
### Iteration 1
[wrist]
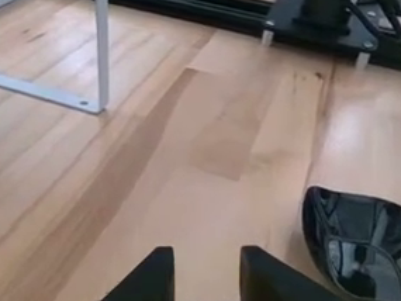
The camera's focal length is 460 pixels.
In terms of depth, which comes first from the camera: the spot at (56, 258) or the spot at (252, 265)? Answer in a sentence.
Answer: Pretty sure it's the spot at (252, 265).

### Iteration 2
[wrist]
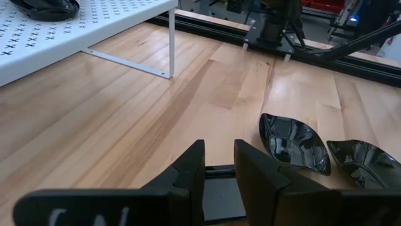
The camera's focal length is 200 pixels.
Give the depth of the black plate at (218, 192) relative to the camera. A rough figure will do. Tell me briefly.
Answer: Close to 22 centimeters.
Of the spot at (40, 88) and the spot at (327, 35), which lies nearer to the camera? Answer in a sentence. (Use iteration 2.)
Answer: That would be the spot at (40, 88).
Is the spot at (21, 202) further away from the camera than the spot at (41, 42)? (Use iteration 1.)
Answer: nope
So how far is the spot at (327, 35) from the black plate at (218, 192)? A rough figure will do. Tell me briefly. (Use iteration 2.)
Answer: About 368 centimeters, straight-line.
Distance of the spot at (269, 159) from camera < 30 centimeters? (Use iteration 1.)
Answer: nope
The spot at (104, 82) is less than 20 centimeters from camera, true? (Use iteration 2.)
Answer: nope
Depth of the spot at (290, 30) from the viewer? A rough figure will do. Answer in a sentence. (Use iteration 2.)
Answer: The spot at (290, 30) sits about 53 centimeters away.
